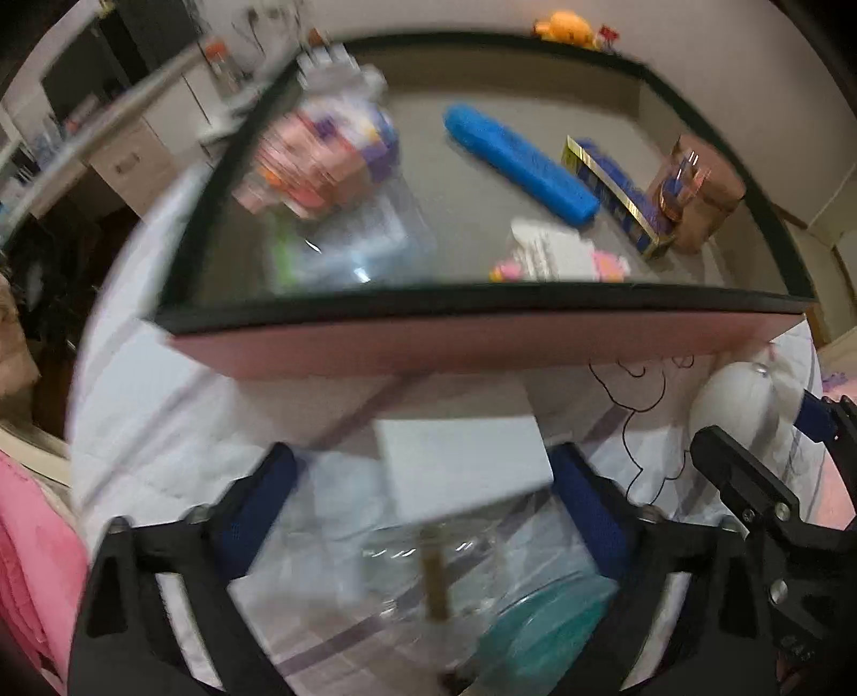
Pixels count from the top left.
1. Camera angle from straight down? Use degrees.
20 degrees
